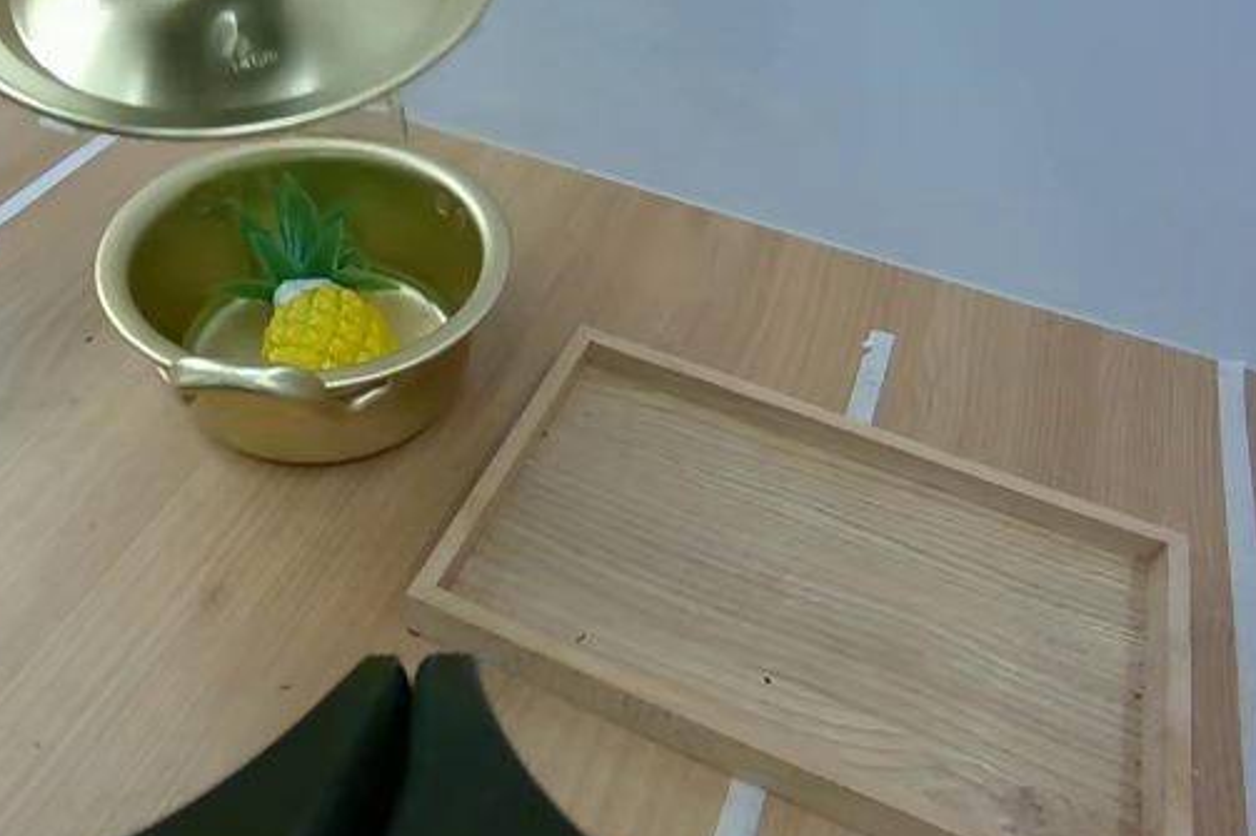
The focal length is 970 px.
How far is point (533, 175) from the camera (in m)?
0.556
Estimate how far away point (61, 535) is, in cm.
38.0
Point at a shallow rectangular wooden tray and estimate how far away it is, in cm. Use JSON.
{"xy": [820, 552], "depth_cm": 38.0}
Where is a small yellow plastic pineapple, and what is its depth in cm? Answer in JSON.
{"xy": [325, 323], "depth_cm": 38.3}
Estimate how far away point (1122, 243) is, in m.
0.461
